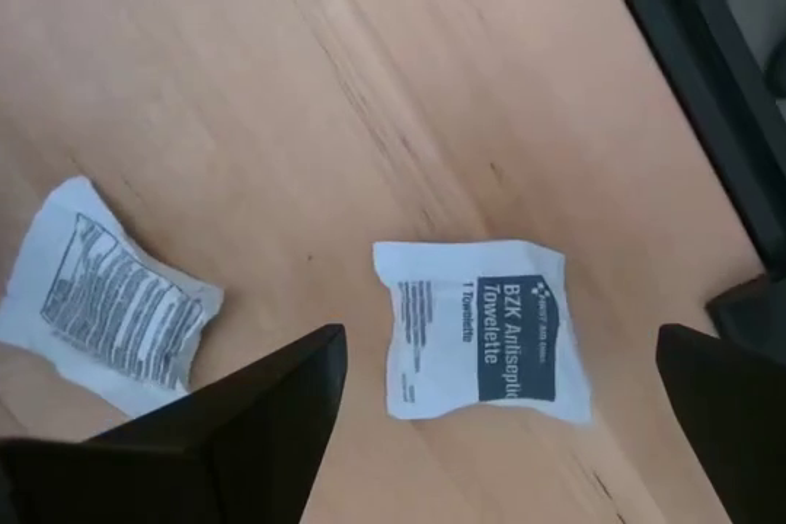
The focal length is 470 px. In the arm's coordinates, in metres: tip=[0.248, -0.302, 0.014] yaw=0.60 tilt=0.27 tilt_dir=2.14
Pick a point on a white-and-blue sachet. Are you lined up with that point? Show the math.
White-and-blue sachet: at (483, 350)
Going straight down, the gripper lands at: (504, 335)
Error right in the picture ≈ -0.005 m
Error up in the picture ≈ -0.004 m
Picture right, in the arm's axes = (cos(yaw), sin(yaw)) = (cos(0.60), sin(0.60)) = (0.825, 0.565)
Picture up, in the arm's axes = (-sin(yaw), cos(yaw)) = (-0.565, 0.825)
Move = error right * picture right + error up * picture up = -0.005 * (0.825, 0.565) + (-0.004) * (-0.565, 0.825) = (-0.002, -0.006) m
New position = tip + move = (0.248, -0.302) + (-0.002, -0.006) = (0.246, -0.308) m
Length of the move = sqrt((-0.002)^2 + (-0.006)^2) = 0.006 m
Lined up (within 0.02 m)? 0.006 < 0.02, so yes
